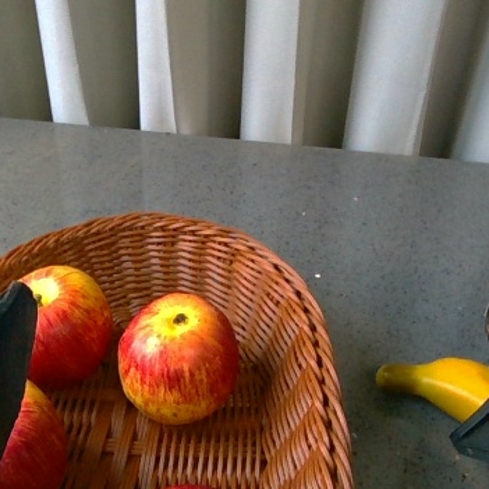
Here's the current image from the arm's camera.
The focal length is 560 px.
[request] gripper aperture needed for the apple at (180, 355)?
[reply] 6.6 centimetres
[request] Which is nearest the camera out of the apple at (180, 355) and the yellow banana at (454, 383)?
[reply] The apple
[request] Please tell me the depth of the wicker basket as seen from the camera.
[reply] 29.9 centimetres
